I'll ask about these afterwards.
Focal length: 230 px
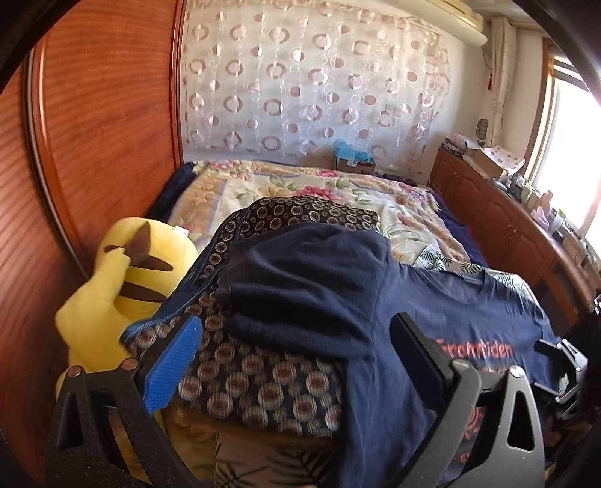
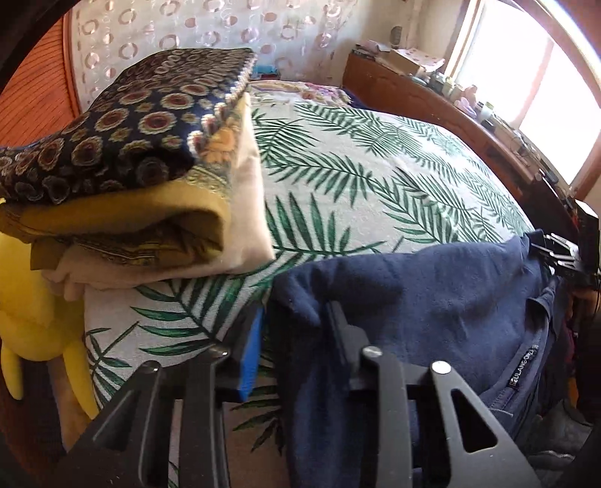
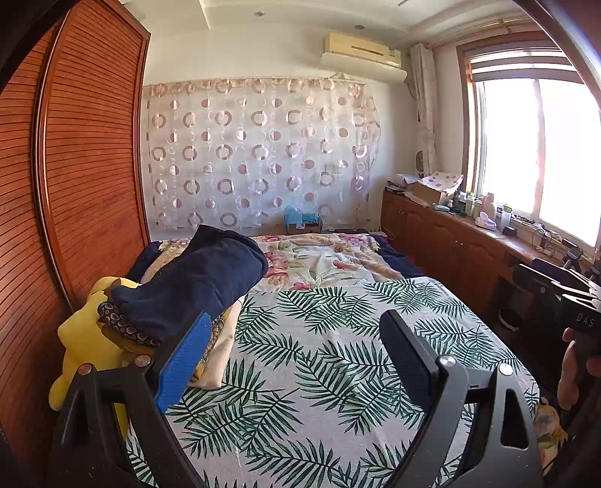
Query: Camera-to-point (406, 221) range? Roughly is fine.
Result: Around 1.89 m.
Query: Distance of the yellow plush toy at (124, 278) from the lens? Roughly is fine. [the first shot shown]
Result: Approximately 0.28 m.
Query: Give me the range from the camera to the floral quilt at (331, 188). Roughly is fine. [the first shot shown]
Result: 1.09 m.
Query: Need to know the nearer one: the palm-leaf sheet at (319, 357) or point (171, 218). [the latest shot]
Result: The nearer one is the palm-leaf sheet at (319, 357).
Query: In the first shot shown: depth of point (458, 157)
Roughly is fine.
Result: 1.50 m or so.
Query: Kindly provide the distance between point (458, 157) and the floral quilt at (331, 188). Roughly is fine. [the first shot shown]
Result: Estimated: 1.40 m.
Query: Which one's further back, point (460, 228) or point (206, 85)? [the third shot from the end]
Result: The more distant is point (206, 85).
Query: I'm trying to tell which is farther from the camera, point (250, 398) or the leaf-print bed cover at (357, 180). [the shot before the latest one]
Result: That's the leaf-print bed cover at (357, 180).
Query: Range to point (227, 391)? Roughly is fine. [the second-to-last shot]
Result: 0.06 m or so.
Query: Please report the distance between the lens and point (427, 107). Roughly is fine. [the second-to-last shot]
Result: The depth is 1.13 m.
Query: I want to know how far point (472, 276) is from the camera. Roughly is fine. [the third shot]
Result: Its depth is about 1.19 m.
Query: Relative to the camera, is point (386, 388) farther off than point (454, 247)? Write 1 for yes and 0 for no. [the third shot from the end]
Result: 0
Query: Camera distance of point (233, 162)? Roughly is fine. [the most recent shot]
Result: Approximately 1.86 m.
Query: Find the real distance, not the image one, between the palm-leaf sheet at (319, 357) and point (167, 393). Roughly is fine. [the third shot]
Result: Around 0.30 m.
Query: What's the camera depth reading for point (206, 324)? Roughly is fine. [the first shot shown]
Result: Close to 0.17 m.
